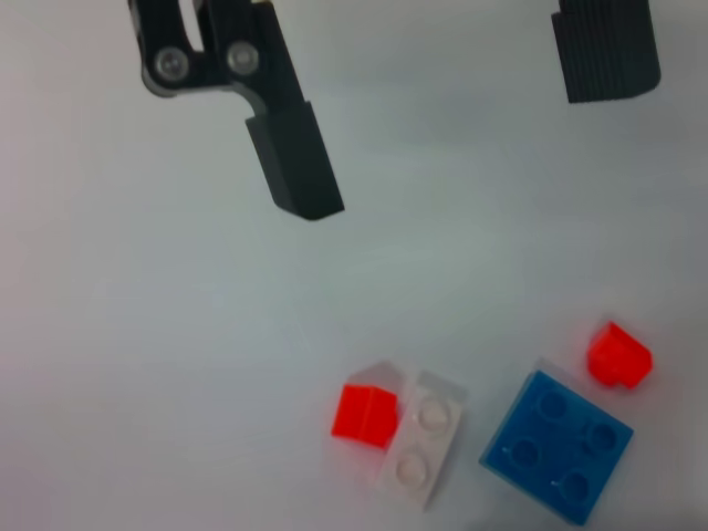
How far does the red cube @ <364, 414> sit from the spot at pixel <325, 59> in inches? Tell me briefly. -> Straight line: 4.8 inches.
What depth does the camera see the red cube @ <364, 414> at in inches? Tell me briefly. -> Depth: 7.4 inches.
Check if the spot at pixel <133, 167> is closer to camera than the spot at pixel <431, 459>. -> No.
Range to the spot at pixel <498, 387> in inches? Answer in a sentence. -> I'd estimate 7.9 inches.
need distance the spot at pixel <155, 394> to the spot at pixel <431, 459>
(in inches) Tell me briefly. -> Best guess: 3.3 inches.
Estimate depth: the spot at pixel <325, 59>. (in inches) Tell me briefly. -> Somewhere near 9.2 inches.
